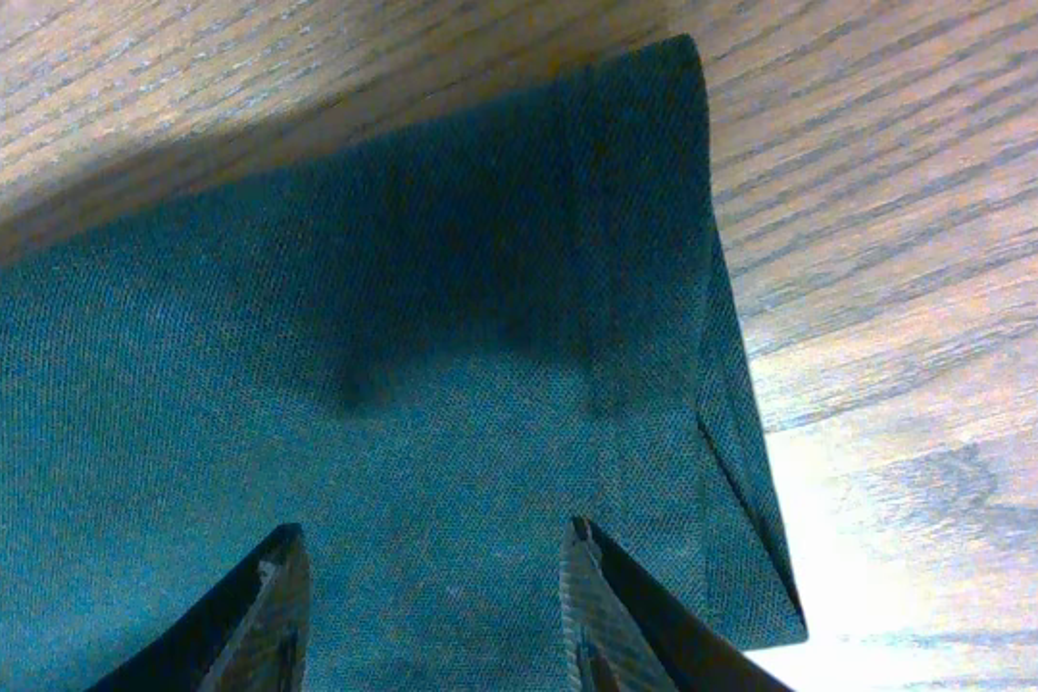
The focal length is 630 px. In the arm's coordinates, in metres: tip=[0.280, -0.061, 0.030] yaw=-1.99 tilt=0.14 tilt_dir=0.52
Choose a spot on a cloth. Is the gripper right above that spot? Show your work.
Cloth: pixel (395, 348)
Spot straight below the gripper: (452, 446)
Offset right in the image ≈ -0.011 m
Offset up in the image ≈ 0.022 m
Image right, in the arm's axes = (cos(yaw), sin(yaw)) = (cos(-1.99), sin(-1.99)) = (-0.407, -0.913)
Image up, in the arm's axes = (-sin(yaw), cos(yaw)) = (0.913, -0.407)
Move = offset right · image right + offset up · image up = -0.011 · (-0.407, -0.913) + 0.022 · (0.913, -0.407) = (0.025, 0.001) m
Target = tip + move = (0.280, -0.061) + (0.025, 0.001) = (0.305, -0.060) m
Length of the move = √(0.025² + 0.001²) = 0.025 m
Lined up (within 0.02 m)? 0.025 ≥ 0.02, so no
